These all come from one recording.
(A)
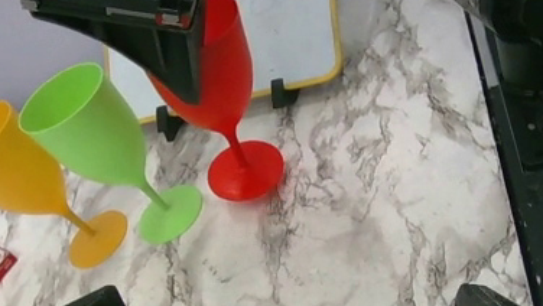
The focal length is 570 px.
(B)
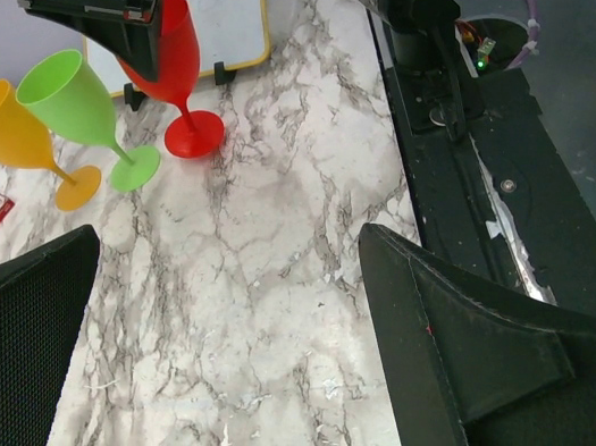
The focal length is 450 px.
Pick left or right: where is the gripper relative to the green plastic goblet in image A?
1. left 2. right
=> 2
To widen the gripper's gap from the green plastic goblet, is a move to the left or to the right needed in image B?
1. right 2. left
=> 1
